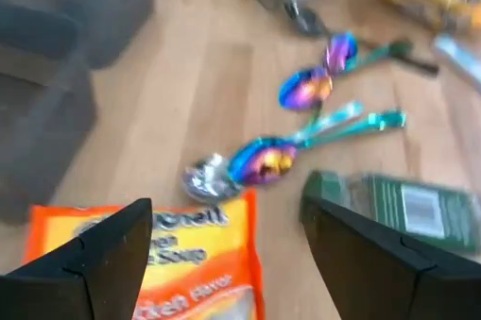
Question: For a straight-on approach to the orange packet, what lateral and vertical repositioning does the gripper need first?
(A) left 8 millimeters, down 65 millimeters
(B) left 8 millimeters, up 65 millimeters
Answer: A

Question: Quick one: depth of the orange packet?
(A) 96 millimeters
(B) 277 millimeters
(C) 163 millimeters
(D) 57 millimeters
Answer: C

